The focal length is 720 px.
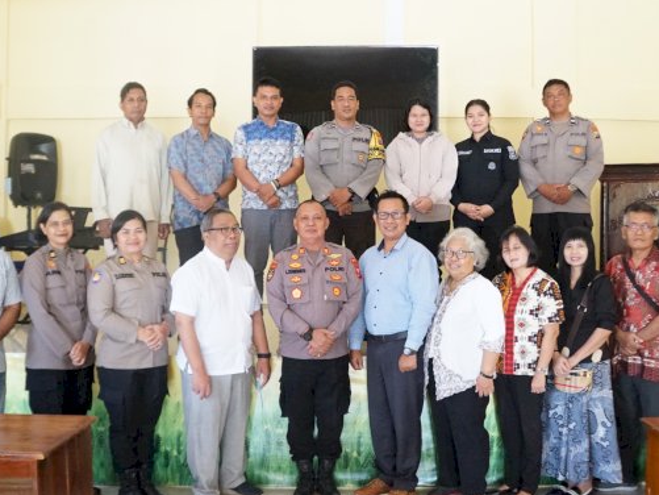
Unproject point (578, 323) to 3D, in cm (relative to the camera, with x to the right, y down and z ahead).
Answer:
(124, 38, 353)

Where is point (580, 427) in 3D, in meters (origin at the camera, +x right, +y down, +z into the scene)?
(1.28, 0.91, 3.60)

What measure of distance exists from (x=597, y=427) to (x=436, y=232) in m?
1.47

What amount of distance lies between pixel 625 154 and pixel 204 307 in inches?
190

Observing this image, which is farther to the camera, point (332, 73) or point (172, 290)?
point (332, 73)

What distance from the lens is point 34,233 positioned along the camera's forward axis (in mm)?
5487

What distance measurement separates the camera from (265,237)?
4.41 m

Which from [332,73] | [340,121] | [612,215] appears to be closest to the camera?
[340,121]

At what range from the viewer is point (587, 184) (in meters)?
4.51

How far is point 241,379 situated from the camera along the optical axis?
362cm

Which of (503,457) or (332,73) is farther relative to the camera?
(332,73)

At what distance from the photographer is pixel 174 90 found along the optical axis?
22.2 ft

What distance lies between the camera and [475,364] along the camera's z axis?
135 inches

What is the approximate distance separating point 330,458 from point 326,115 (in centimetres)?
334

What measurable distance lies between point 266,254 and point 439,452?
1581 millimetres

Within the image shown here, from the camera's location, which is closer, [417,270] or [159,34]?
[417,270]

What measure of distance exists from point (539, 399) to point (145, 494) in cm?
203

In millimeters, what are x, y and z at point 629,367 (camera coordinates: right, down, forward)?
(1539, 618, 3623)

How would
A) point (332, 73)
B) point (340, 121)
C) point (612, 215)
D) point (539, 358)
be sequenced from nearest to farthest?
point (539, 358) → point (340, 121) → point (612, 215) → point (332, 73)

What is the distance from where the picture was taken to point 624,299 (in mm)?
3591

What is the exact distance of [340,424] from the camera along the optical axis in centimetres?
364

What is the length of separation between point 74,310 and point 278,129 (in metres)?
1.66

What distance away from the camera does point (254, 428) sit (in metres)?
3.98
